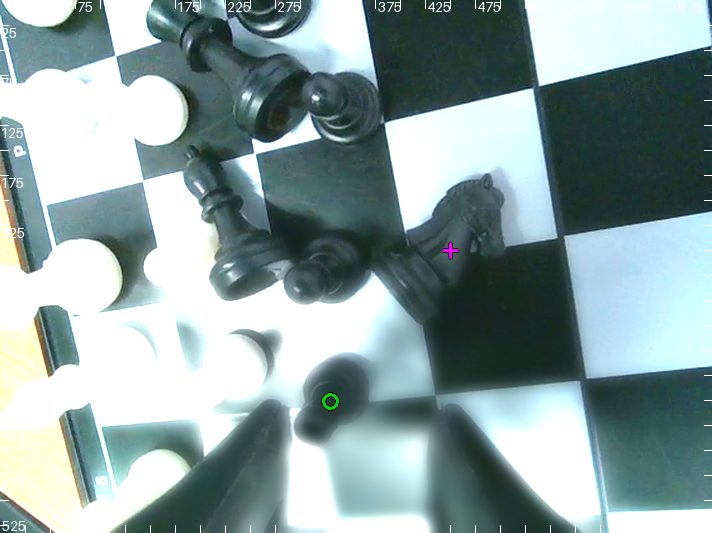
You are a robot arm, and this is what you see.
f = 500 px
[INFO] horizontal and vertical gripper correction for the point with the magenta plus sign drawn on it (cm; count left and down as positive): -1.7, -2.8
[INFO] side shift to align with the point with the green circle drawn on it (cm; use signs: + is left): +0.8
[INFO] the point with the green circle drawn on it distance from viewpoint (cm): 10.7
